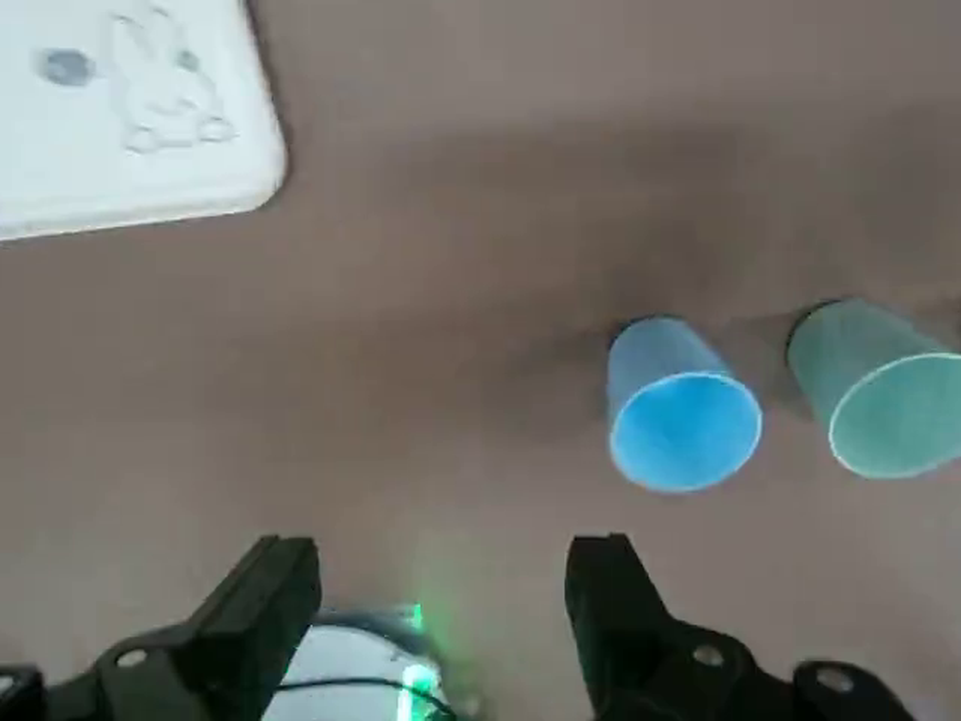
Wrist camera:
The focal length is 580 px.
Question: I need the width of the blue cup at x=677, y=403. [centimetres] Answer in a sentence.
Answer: The width of the blue cup at x=677, y=403 is 7.6 centimetres.

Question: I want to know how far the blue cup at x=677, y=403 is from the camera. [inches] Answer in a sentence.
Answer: The distance from the camera to the blue cup at x=677, y=403 is 14.4 inches.

